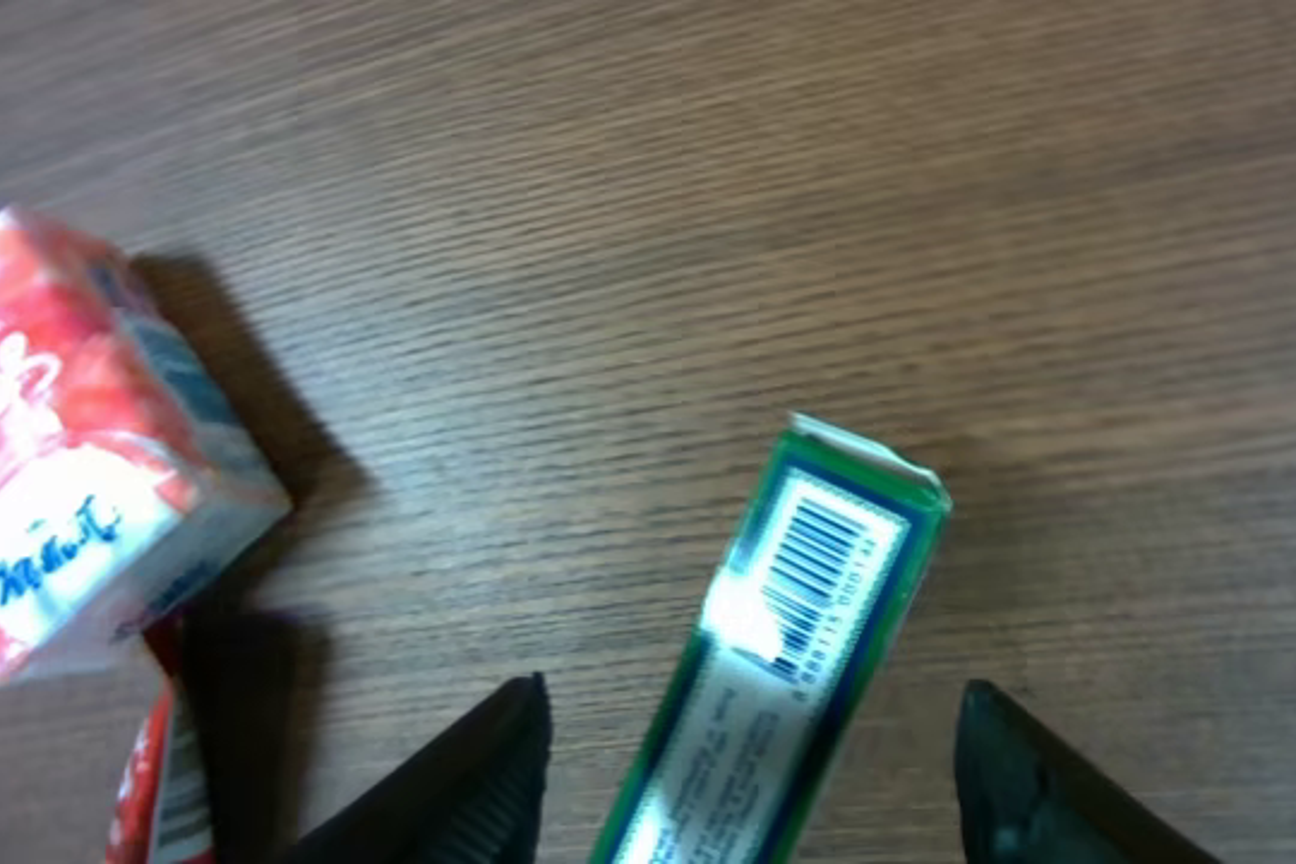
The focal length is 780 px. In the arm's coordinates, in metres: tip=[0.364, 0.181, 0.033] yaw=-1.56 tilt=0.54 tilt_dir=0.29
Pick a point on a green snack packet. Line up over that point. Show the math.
Green snack packet: pixel (819, 574)
Going straight down, the gripper lands at: (760, 698)
Error right in the image ≈ 0.008 m
Error up in the image ≈ 0.016 m
Image right, in the arm's axes = (cos(yaw), sin(yaw)) = (cos(-1.56), sin(-1.56)) = (0.011, -1.000)
Image up, in the arm's axes = (-sin(yaw), cos(yaw)) = (1.000, 0.011)
Move = error right × image right + error up × image up = 0.008 × (0.011, -1.000) + 0.016 × (1.000, 0.011) = (0.016, -0.008) m
Target = tip + move = (0.364, 0.181) + (0.016, -0.008) = (0.380, 0.173) m
Length of the move = √(0.016² + (-0.008)²) = 0.018 m
Lined up already (within 0.02 m)? 0.018 < 0.02, so yes
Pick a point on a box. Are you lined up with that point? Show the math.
Box: pixel (138, 493)
Going straight down, the gripper lands at: (760, 698)
Error right in the image ≈ -0.111 m
Error up in the image ≈ 0.026 m
Image right, in the arm's axes = (cos(yaw), sin(yaw)) = (cos(-1.56), sin(-1.56)) = (0.011, -1.000)
Image up, in the arm's axes = (-sin(yaw), cos(yaw)) = (1.000, 0.011)
Move = error right × image right + error up × image up = -0.111 × (0.011, -1.000) + 0.026 × (1.000, 0.011) = (0.025, 0.111) m
Target = tip + move = (0.364, 0.181) + (0.025, 0.111) = (0.389, 0.292) m
Length of the move = √(0.025² + 0.111²) = 0.114 m
Lined up (within 0.02 m)? 0.114 ≥ 0.02, so no
